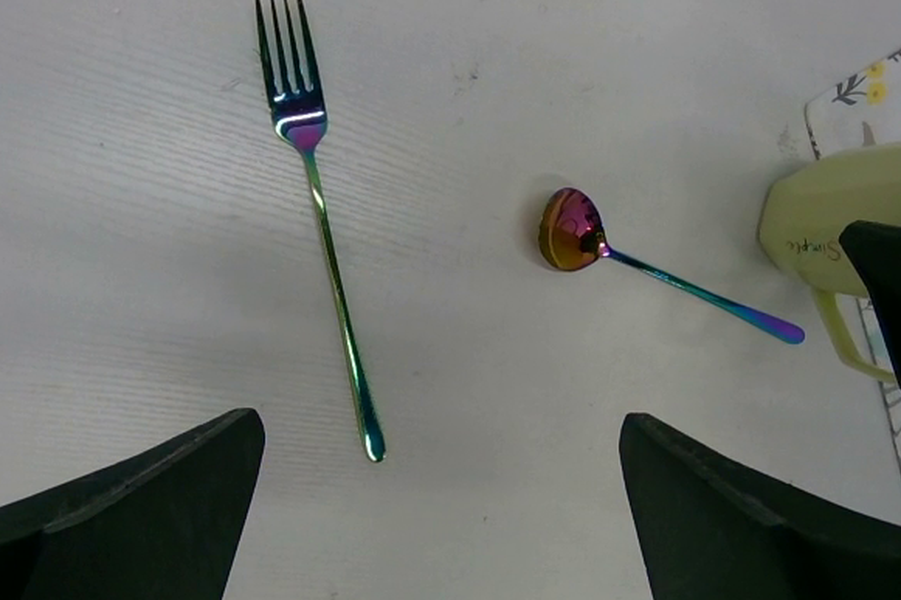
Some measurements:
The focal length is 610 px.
After the wrist spins the camera 360 degrees about its viewing axis, where does the fork at (300, 115) appear, left or right? Answer: Left
If the gripper must move away from the iridescent spoon at (571, 231), should it shift right or left in this view? Answer: Left
With x increasing to the right across the image, is the x-coordinate of the iridescent spoon at (571, 231) less than that of the fork at (300, 115)? Answer: No
